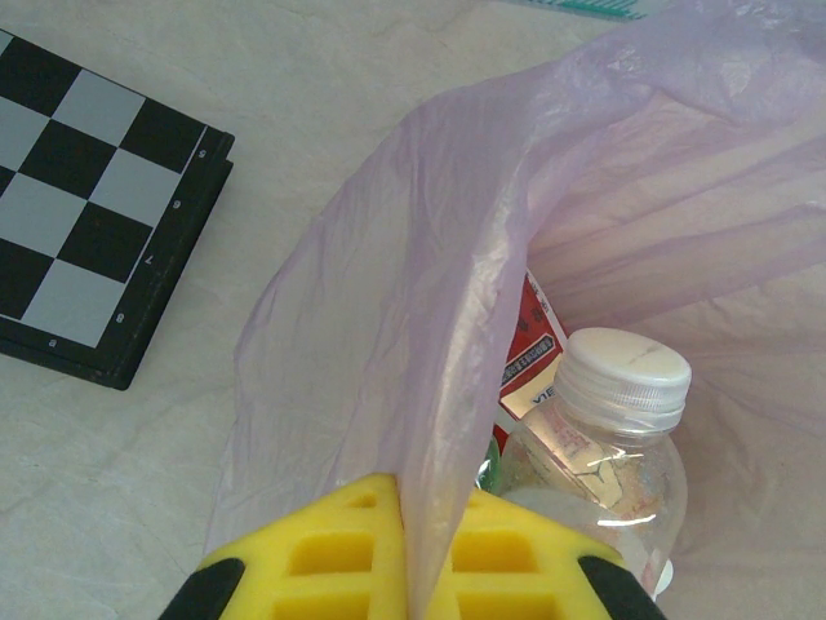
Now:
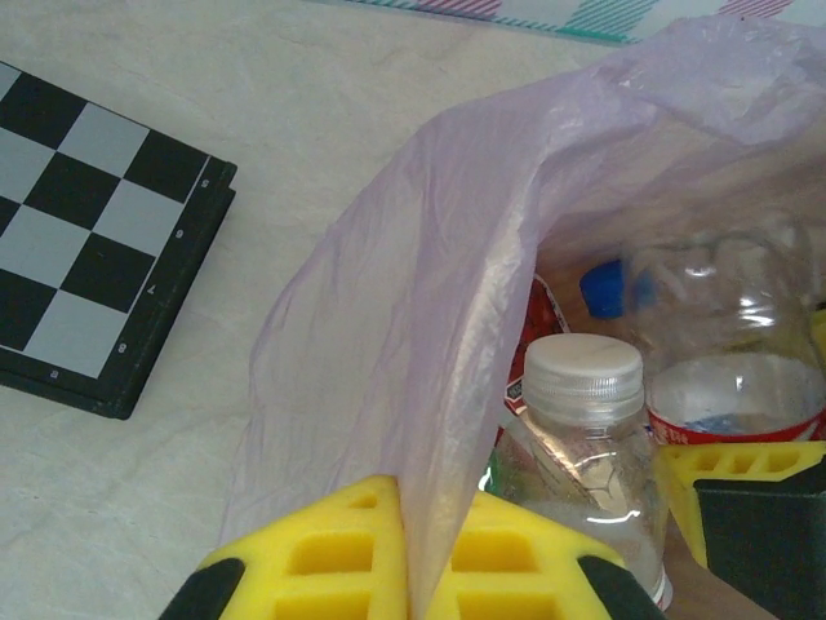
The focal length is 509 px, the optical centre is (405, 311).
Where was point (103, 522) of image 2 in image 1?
[103, 490]
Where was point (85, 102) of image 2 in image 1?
[80, 69]
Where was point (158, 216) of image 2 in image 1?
[154, 186]
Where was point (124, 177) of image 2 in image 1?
[120, 146]
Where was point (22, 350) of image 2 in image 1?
[20, 319]
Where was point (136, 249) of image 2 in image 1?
[133, 219]
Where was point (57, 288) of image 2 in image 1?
[54, 257]
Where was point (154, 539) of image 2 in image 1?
[153, 507]
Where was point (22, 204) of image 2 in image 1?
[17, 172]
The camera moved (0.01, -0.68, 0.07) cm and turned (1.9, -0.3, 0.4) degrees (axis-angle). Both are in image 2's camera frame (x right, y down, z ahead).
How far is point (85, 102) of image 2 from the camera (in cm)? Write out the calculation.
In image 1: (80, 69)
Lens distortion: small
With the camera's turn undone = (80, 69) rotated by (-1.9, 0.3, -0.4) degrees = (87, 92)
Disparity in y = 92 - 102 = -10 px
Pixels from centre = 92 - 311 = -219 px
Depth = (focal length * move down - pixels from centre * move ahead) / disparity = (509 * (-0.68) - (-219) * 0.07) / (-10) = (-346.12 - (-15.33)) / (-10) = -330.79 / (-10) = 33.1 cm
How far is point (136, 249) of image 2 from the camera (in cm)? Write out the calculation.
In image 1: (133, 219)
Lens distortion: small
With the camera's turn undone = (133, 219) rotated by (-1.9, 0.3, -0.4) degrees = (137, 238)
Disparity in y = 238 - 249 = -11 px
Pixels from centre = 238 - 311 = -73 px
Depth = (focal length * move down - pixels from centre * move ahead) / disparity = (509 * (-0.68) - (-73) * 0.07) / (-11) = (-346.12 - (-5.11)) / (-11) = -341.01 / (-11) = 31.0 cm
